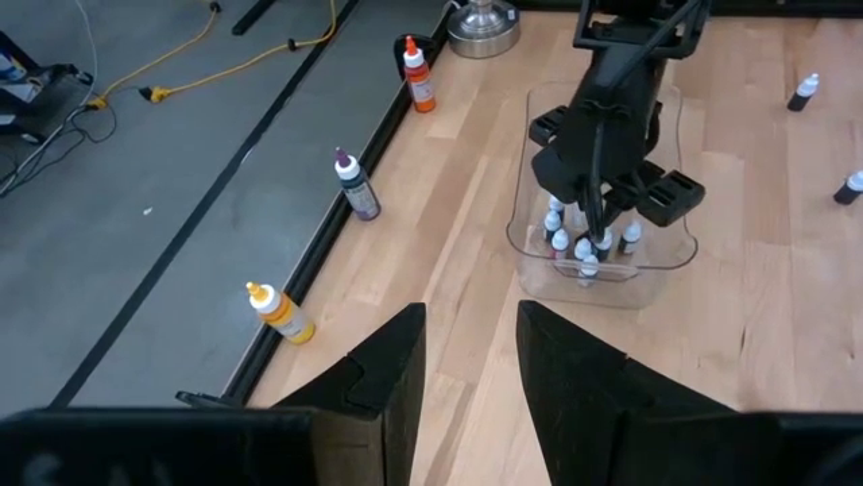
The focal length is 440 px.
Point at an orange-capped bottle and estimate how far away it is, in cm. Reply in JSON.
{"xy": [418, 73], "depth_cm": 64.4}
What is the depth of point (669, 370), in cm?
42.9
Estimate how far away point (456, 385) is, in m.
0.458
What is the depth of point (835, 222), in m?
0.480
